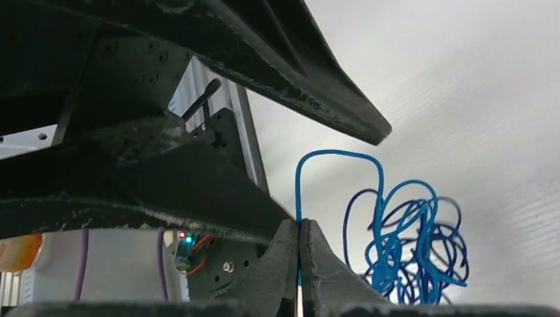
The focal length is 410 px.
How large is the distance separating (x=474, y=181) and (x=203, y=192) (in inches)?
8.55

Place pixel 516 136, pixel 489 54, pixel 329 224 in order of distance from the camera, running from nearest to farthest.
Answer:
pixel 516 136 → pixel 489 54 → pixel 329 224

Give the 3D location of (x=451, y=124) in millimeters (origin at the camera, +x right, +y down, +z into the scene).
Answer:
(134, -26, 315)

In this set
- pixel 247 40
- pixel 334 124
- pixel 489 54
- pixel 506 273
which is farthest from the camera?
pixel 489 54

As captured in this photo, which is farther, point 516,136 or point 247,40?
point 516,136

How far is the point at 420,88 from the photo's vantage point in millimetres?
342

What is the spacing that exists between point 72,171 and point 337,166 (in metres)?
0.266

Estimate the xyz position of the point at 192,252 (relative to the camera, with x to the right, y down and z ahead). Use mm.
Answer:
(-91, 99, 433)

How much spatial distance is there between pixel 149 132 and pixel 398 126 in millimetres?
234

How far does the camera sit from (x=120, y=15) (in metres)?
0.093

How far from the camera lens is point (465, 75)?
320 mm

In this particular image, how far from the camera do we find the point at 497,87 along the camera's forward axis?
0.301m

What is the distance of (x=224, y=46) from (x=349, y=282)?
6.4cm

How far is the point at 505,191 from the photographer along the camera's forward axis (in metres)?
0.275

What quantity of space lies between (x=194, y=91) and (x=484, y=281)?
1.323ft

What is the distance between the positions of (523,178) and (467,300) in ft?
0.300

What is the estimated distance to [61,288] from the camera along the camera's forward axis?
0.605 m

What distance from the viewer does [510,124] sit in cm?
28.7

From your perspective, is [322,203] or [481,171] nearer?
[481,171]

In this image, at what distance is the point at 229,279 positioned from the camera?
15.52 inches

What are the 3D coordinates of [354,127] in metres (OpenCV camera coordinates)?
(0.023, -0.010, 0.128)

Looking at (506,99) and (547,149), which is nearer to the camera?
(547,149)

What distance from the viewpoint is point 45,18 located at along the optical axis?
110 millimetres
